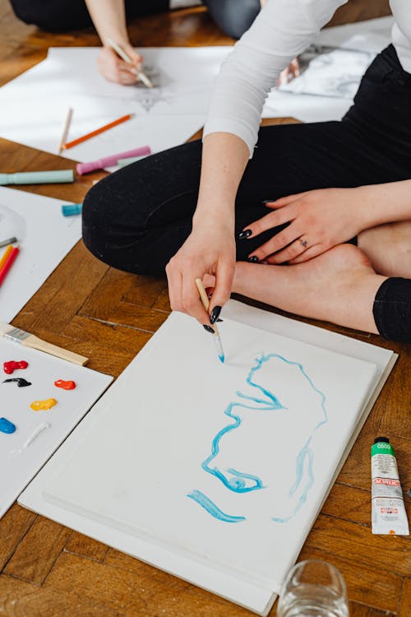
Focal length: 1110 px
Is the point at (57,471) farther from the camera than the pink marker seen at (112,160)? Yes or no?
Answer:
no
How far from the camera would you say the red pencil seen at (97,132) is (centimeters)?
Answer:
220.9 centimeters
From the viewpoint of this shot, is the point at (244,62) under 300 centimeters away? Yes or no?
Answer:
yes
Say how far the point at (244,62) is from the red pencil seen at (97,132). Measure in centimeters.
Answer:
56.8 centimeters
